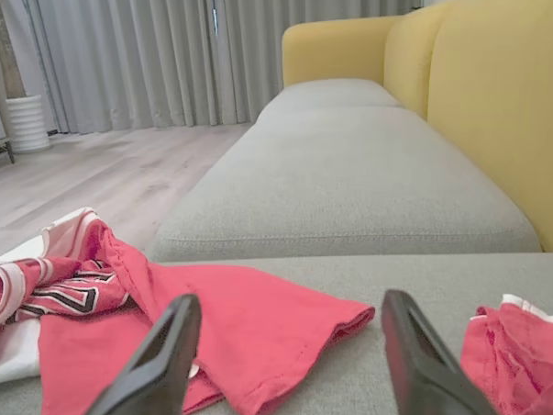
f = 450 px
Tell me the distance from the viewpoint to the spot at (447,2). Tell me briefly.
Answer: 1.61 m or so.
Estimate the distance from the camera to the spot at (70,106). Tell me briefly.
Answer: The depth is 3.85 m.
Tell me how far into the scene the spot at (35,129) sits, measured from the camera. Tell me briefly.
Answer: Its depth is about 3.20 m.
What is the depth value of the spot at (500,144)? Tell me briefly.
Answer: Depth: 0.84 m.
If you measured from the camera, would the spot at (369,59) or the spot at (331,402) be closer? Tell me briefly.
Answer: The spot at (331,402).
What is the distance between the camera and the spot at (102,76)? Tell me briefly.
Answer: Depth: 3.78 m.
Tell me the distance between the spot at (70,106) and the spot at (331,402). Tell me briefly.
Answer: It's about 4.10 m.
